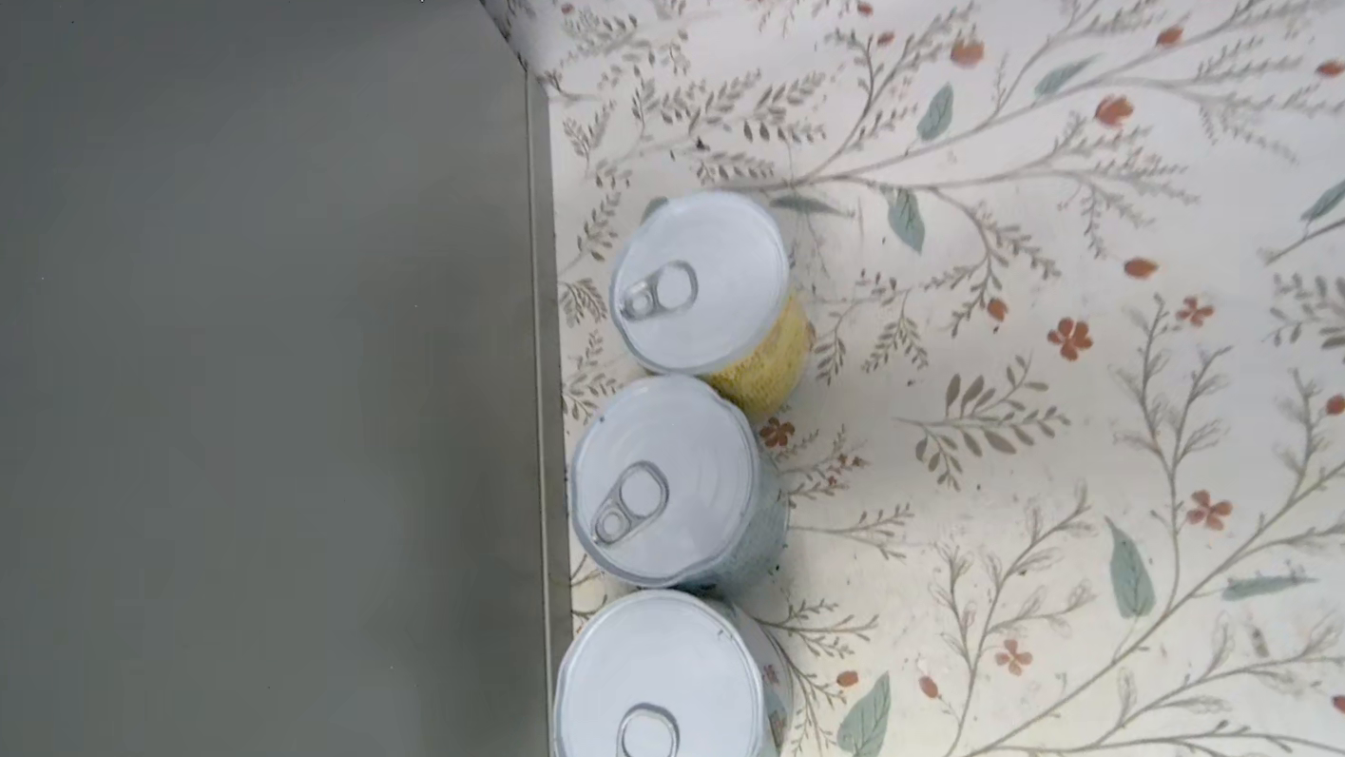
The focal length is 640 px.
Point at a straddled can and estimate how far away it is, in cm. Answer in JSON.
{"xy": [705, 305], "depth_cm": 25.2}
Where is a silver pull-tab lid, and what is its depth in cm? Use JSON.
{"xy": [648, 725], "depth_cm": 21.4}
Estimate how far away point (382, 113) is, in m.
0.24
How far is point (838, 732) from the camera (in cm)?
25.3
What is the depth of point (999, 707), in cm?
24.0
